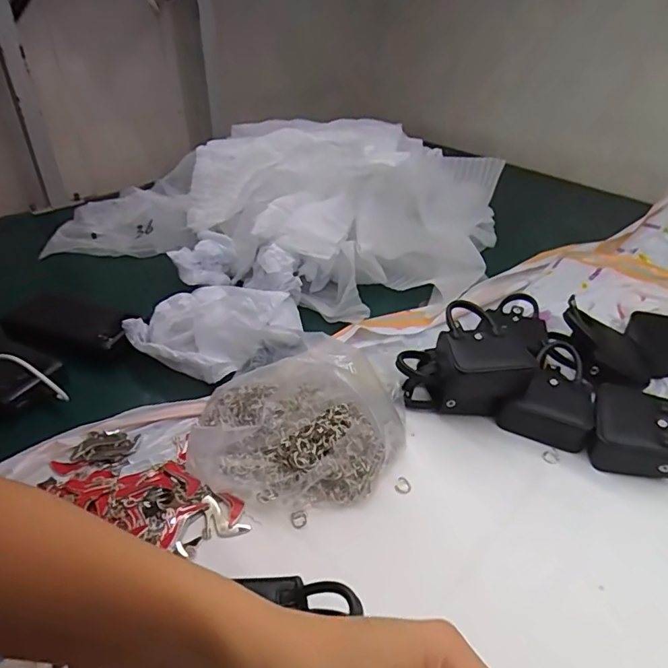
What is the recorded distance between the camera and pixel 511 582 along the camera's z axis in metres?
0.352

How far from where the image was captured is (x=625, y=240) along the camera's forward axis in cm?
74.0

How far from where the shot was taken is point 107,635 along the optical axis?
23.0 centimetres

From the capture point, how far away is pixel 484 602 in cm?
34.4

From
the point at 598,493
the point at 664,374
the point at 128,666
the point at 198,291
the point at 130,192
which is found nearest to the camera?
the point at 128,666

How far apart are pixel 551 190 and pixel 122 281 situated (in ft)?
2.755

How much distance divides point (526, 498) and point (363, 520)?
13.4 centimetres

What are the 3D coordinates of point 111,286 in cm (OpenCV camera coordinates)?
(-38.0, -8.1, 85.8)

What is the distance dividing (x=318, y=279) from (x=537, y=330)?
0.274m

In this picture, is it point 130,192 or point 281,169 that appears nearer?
point 281,169

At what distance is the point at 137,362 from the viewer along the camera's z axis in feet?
1.781

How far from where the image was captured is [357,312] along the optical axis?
587 mm

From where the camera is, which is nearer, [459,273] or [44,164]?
[459,273]

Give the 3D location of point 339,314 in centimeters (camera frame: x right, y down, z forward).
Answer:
(0.6, -2.4, 59.7)

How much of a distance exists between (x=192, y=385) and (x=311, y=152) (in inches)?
12.41

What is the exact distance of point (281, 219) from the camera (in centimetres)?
60.7

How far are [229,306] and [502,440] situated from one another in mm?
298

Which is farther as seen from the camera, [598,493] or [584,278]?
[584,278]

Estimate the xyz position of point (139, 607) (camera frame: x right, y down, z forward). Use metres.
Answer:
(-0.087, 0.122, 0.225)

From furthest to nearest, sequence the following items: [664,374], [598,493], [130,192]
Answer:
[130,192], [664,374], [598,493]

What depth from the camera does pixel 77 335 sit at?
0.552 metres

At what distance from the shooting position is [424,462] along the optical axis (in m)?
0.433

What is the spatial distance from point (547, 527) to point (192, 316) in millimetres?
386
